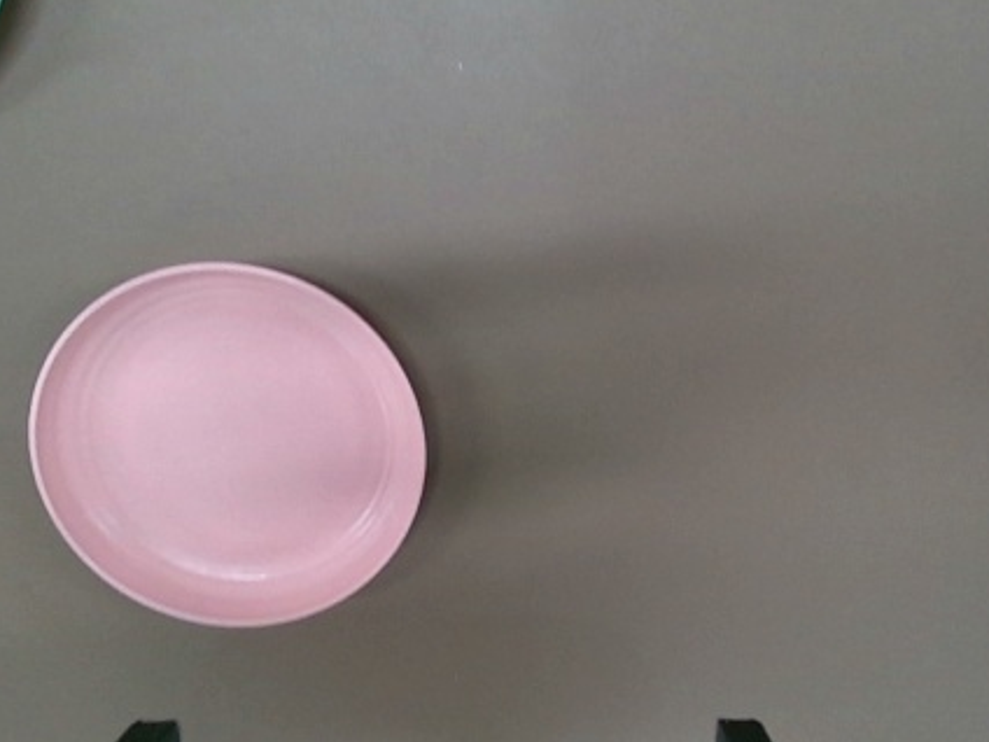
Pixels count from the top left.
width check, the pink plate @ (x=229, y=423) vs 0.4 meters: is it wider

no

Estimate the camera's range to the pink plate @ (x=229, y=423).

47.9 centimeters

